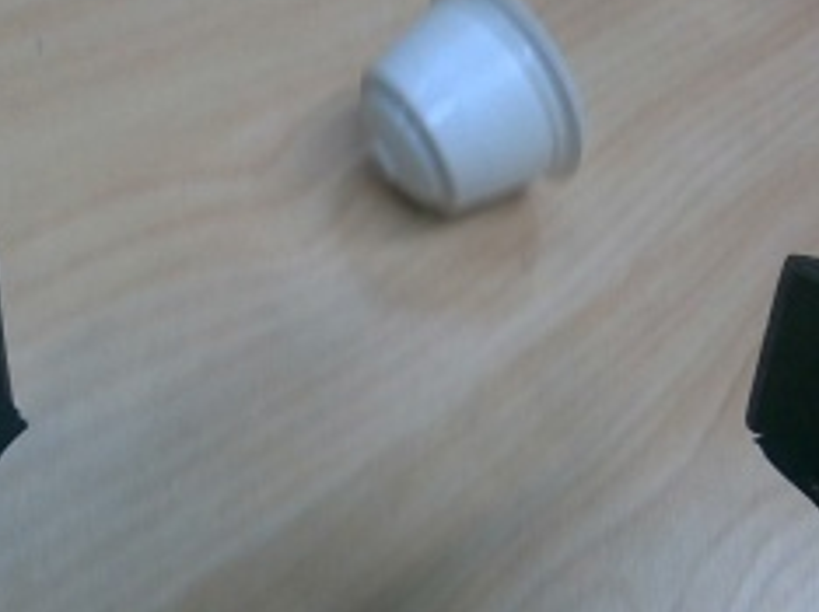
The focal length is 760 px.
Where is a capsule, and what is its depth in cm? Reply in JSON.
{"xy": [474, 96], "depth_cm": 15.1}
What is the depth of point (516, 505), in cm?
14.6
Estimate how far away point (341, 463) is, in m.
0.148
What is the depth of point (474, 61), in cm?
15.2
